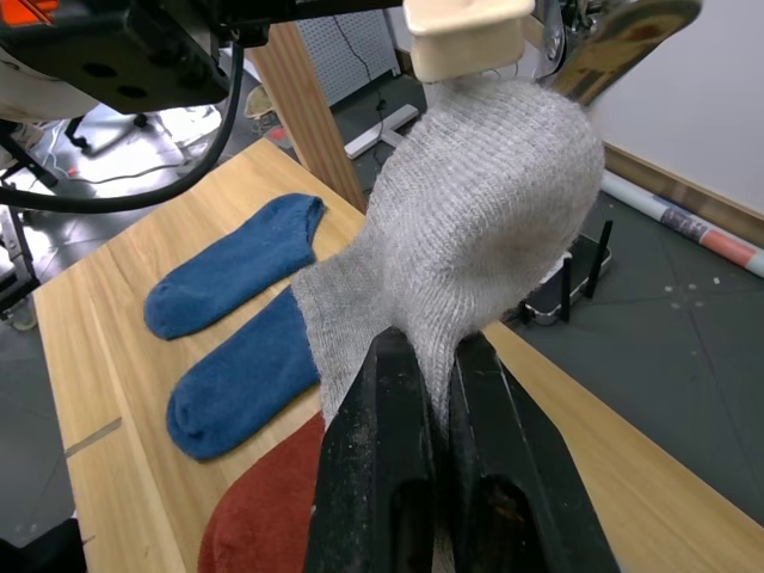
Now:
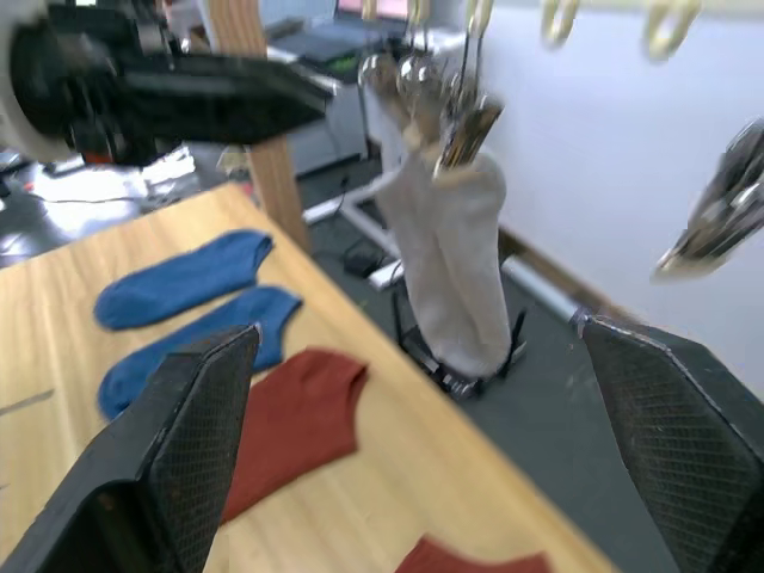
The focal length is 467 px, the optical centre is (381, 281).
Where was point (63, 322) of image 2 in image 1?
[117, 336]
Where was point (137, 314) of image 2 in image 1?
[191, 317]
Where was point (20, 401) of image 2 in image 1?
[91, 435]
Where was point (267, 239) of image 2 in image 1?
[317, 202]
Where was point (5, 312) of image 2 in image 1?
[58, 331]
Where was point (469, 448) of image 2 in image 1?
[620, 443]
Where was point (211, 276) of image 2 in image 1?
[262, 258]
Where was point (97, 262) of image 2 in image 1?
[138, 259]
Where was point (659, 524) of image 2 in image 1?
on the gripper
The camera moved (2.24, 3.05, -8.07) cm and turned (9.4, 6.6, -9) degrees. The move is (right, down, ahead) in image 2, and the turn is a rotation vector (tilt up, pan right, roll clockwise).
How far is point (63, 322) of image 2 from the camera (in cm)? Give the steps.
Same point in image 1: (117, 336)
Lens distortion: small
With the camera's turn undone = (117, 336) rotated by (-9.4, -6.6, 9) degrees = (20, 371)
Disparity in y = 371 - 322 = 49 px
Pixels from centre = 371 - 281 = 90 px
Depth = (focal length · move down - pixels from centre · move ahead) / disparity = (467 · 3.05 - 90 · (-8.07)) / 49 = (1424.35 - (-726.3)) / 49 = 2150.65 / 49 = 43.9 cm
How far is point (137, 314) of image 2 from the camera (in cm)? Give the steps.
Same point in image 1: (191, 317)
Lens distortion: small
With the camera's turn undone = (191, 317) rotated by (-9.4, -6.6, 9) degrees = (110, 362)
Disparity in y = 362 - 314 = 48 px
Pixels from centre = 362 - 281 = 81 px
Depth = (focal length · move down - pixels from centre · move ahead) / disparity = (467 · 3.05 - 81 · (-8.07)) / 48 = (1424.35 - (-653.67)) / 48 = 2078.02 / 48 = 43.3 cm
